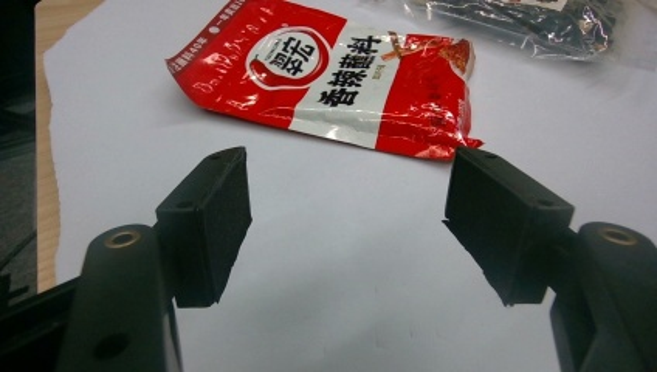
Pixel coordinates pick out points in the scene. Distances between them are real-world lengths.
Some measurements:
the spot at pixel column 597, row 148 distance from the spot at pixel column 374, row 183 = 0.157 meters
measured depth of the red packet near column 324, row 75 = 0.260 meters
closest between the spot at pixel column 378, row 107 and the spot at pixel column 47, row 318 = the spot at pixel column 47, row 318
